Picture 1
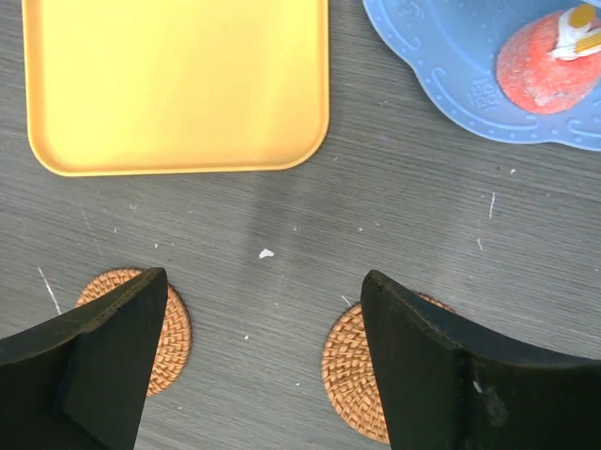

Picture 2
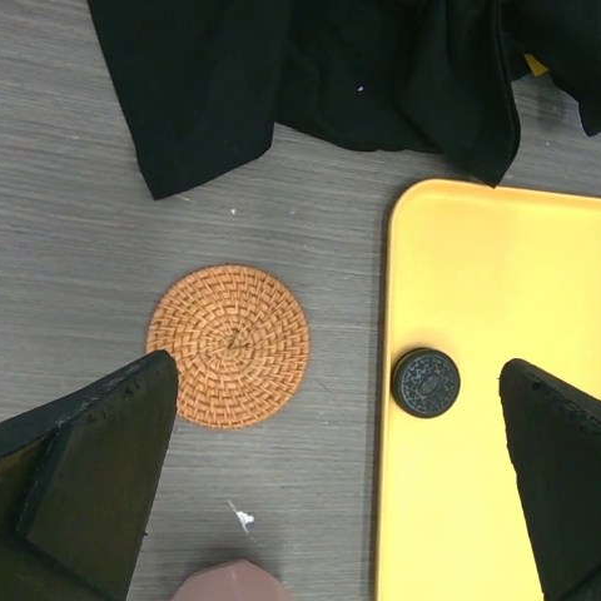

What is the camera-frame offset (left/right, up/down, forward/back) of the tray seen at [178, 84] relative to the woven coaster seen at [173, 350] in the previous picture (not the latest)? Right: 0.7 cm, up: 19.4 cm and back: 1.1 cm
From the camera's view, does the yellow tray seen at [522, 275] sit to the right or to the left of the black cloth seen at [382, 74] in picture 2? Right
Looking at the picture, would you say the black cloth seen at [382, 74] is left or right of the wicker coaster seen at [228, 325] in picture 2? Right
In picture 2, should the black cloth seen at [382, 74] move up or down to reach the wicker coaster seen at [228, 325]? Down
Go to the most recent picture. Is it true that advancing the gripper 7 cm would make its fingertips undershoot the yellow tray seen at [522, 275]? Yes
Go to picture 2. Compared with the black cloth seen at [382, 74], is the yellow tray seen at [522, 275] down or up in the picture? Down
